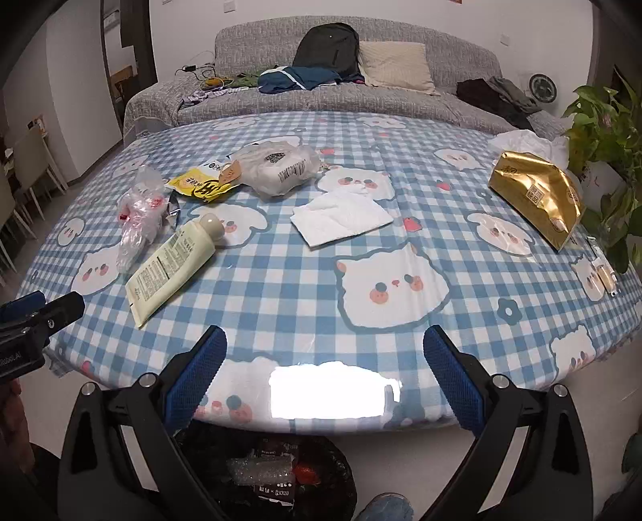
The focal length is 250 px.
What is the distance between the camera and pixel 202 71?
104.2cm

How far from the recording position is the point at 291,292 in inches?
7.81

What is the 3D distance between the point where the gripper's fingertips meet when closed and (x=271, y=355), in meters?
0.062

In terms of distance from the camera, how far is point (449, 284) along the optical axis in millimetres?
205

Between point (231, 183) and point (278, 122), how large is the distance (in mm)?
268

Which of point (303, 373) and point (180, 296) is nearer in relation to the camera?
point (303, 373)

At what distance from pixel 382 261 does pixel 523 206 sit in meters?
0.254

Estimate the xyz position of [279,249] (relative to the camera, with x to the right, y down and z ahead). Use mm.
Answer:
(-45, -10, 228)

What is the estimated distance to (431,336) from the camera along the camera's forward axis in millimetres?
103

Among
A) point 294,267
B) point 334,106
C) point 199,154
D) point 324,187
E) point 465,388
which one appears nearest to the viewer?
point 465,388

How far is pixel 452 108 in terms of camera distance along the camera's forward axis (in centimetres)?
91.0

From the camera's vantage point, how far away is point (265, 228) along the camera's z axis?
0.808 feet

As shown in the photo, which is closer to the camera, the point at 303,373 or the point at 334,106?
the point at 303,373

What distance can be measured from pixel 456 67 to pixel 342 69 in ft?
2.537

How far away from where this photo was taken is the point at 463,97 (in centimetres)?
107.0

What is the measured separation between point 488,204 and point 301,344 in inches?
12.16

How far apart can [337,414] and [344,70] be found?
1.426 meters

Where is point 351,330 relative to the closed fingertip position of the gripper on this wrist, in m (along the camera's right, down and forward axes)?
(0.017, 0.015, 0.049)

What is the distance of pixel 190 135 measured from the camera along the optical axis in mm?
453

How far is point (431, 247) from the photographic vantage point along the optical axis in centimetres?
23.4

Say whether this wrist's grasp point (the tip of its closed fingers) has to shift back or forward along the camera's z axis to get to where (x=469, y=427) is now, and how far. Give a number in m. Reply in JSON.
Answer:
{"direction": "back", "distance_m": 0.071}

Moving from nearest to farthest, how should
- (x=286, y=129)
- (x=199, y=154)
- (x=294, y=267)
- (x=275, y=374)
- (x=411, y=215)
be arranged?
1. (x=275, y=374)
2. (x=294, y=267)
3. (x=411, y=215)
4. (x=199, y=154)
5. (x=286, y=129)

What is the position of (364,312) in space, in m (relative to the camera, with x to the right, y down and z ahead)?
(0.029, 0.040, 0.187)

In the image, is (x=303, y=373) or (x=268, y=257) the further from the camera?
(x=268, y=257)

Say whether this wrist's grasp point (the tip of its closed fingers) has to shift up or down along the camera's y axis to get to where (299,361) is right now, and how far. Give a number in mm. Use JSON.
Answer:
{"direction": "down", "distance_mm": 34}

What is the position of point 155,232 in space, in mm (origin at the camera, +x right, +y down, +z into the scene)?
(-187, -31, 221)

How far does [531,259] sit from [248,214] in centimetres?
34.3
